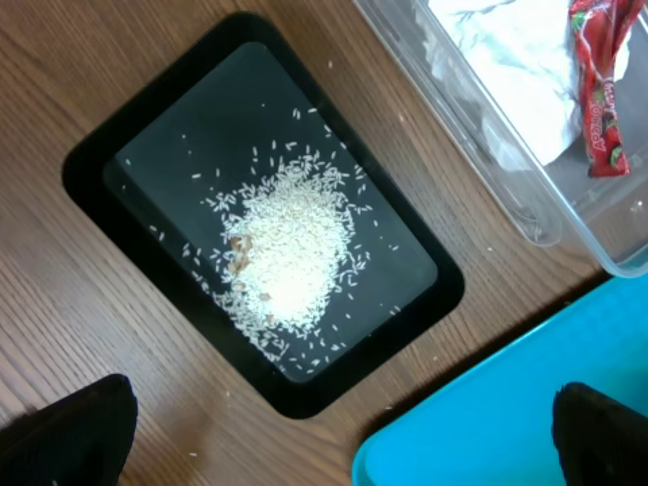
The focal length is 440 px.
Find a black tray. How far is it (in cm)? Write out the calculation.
Location: (212, 114)
Opposite edges: (151, 86), (375, 366)
Span in pixels = √((375 − 151)² + (366 − 86)²) = 359 px
Actual span ≈ 29.4 cm
Distance = focal length × actual span ÷ span in pixels = 440 × 29.4 ÷ 359 = 36.0 cm
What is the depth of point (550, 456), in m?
0.431
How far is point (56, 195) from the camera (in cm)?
34.5
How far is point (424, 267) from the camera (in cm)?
38.2
